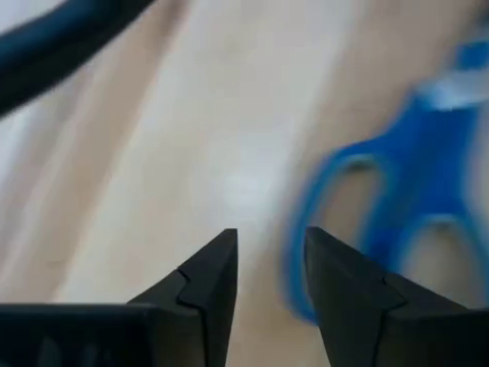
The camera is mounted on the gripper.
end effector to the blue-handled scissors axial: 3.1cm
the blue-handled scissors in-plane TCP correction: right 6.0cm / up 2.4cm
